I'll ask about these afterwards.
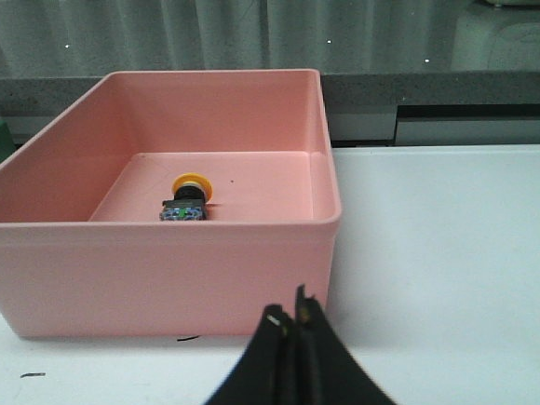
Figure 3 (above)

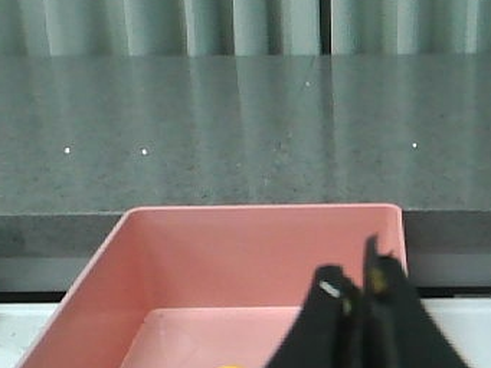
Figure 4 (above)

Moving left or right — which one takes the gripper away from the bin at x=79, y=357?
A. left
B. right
B
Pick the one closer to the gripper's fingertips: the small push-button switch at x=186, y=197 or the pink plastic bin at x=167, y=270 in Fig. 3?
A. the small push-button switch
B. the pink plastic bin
B
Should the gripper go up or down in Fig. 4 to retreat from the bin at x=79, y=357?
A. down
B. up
B
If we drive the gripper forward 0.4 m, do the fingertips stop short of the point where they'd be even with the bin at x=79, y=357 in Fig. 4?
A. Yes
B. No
B
